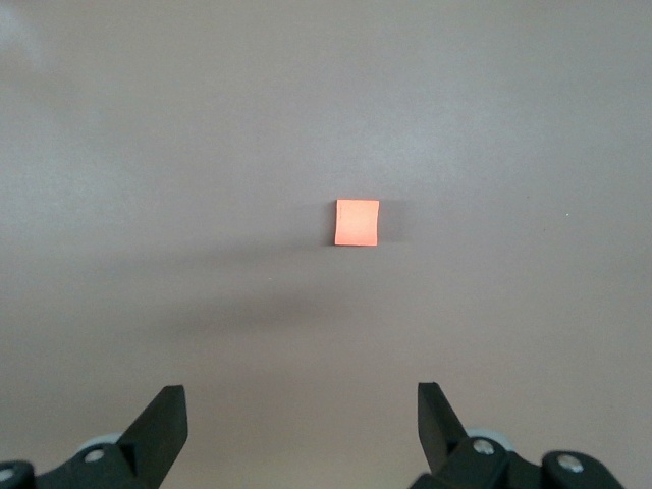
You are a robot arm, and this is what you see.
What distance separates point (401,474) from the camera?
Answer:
roughly 67.0 centimetres
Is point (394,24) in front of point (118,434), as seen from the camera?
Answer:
yep
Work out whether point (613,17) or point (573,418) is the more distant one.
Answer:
point (573,418)
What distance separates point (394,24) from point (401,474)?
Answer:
roughly 71.9 centimetres
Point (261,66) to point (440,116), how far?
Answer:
roughly 27.6 centimetres
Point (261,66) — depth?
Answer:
roughly 58.1 centimetres
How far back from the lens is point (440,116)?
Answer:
roughly 58.2 centimetres
